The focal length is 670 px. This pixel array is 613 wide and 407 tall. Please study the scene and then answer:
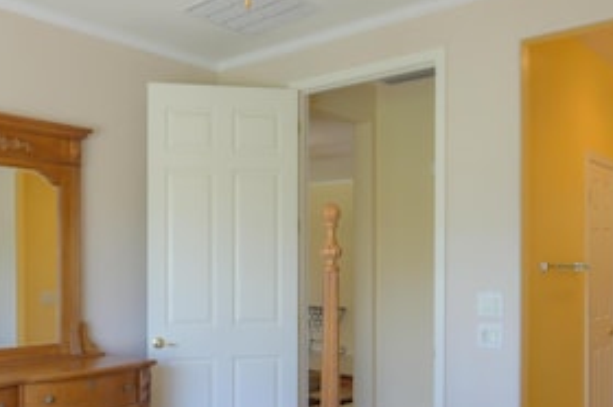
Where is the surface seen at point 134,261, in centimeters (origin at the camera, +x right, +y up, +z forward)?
(-98, -33, 368)

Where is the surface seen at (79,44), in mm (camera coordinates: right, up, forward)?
(-1210, 829, 3534)

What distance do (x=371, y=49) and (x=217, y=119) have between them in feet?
2.90

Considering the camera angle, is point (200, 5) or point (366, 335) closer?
point (200, 5)

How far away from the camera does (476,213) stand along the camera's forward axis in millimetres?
3151

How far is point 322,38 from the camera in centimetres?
378

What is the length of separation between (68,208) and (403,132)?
2457mm

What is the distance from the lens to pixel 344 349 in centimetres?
667

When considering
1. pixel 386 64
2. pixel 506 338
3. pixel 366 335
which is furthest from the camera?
pixel 366 335

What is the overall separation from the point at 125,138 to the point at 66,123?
384 mm

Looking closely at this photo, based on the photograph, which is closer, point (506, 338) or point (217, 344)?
point (506, 338)

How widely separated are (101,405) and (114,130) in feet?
5.05

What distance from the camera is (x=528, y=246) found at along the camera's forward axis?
10.3 feet

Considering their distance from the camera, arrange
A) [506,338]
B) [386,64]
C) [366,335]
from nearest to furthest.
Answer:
[506,338]
[386,64]
[366,335]

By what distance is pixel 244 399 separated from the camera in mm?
3538

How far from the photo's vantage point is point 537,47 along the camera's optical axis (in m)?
3.57

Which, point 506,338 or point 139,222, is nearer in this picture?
point 506,338

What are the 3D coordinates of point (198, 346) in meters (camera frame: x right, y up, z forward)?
(-0.59, -0.78, 3.49)

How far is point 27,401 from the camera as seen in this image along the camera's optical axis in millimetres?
2624

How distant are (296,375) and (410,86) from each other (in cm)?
227

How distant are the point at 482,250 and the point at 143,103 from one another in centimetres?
203

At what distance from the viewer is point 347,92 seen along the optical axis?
489cm

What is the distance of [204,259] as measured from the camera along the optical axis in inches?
140
